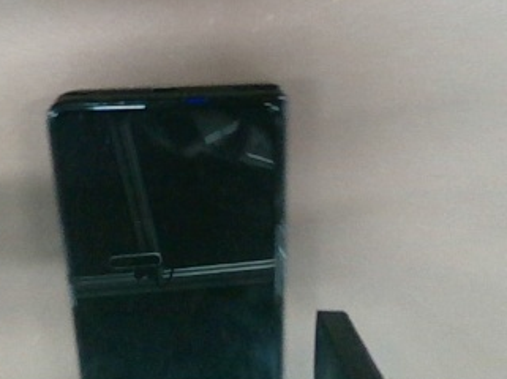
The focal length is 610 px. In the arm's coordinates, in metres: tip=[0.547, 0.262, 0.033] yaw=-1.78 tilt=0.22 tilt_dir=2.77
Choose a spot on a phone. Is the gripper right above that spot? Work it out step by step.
Phone: at (171, 275)
Where the gripper would land: (150, 258)
Gap right in the image: about 0.006 m
Gap up in the image: about -0.007 m
Image right, in the arm's axes = (cos(yaw), sin(yaw)) = (cos(-1.78), sin(-1.78)) = (-0.208, -0.978)
Image up, in the arm's axes = (-sin(yaw), cos(yaw)) = (0.978, -0.208)
Move = gap right * image right + gap up * image up = 0.006 * (-0.208, -0.978) + (-0.007) * (0.978, -0.208) = (-0.008, -0.004) m
Target = tip + move = (0.547, 0.262) + (-0.008, -0.004) = (0.539, 0.258) m
Length of the move = sqrt((-0.008)^2 + (-0.004)^2) = 0.009 m
Lined up (within 0.02 m)? 0.009 < 0.02, so yes
